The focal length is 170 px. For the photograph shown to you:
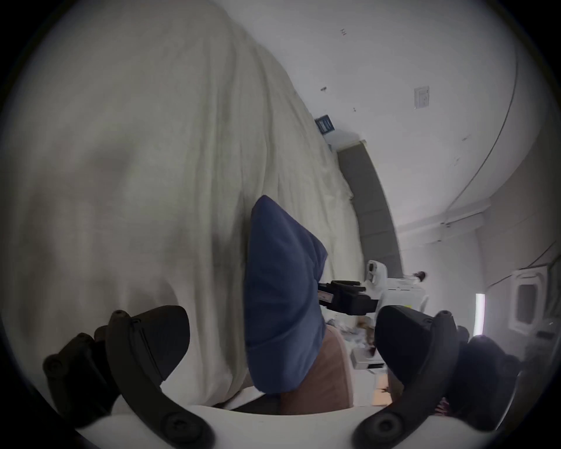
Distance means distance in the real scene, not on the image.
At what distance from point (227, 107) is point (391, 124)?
5.124 ft

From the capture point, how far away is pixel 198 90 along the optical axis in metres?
0.134

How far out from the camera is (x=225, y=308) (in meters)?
0.125

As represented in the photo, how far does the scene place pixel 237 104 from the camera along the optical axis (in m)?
0.199

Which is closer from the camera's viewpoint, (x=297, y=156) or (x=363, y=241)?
(x=297, y=156)

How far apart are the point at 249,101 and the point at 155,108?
189 mm

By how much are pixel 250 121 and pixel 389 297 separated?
0.367 m

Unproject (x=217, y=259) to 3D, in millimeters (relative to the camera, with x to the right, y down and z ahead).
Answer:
(-53, 29, 131)

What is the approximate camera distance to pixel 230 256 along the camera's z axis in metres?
0.145

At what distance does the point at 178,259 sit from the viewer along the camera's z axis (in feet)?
0.328

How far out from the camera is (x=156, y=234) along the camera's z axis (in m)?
0.088

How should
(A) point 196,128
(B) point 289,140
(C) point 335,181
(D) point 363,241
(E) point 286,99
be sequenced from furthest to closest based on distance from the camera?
(D) point 363,241 → (C) point 335,181 → (E) point 286,99 → (B) point 289,140 → (A) point 196,128

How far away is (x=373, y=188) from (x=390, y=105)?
2.364 feet

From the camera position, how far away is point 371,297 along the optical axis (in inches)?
9.47

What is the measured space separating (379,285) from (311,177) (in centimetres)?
32.6

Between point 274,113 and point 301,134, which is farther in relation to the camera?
point 301,134

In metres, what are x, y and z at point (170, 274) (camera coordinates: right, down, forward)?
(-0.073, 0.033, 0.091)

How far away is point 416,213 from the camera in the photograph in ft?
8.327

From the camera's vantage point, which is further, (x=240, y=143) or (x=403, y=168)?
(x=403, y=168)

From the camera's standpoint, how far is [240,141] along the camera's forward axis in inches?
7.53

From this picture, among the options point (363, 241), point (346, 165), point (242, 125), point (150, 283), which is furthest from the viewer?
point (346, 165)

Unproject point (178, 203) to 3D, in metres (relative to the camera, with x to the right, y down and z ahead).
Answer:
(-0.076, -0.016, 0.108)

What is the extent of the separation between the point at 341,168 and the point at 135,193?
4.524 feet
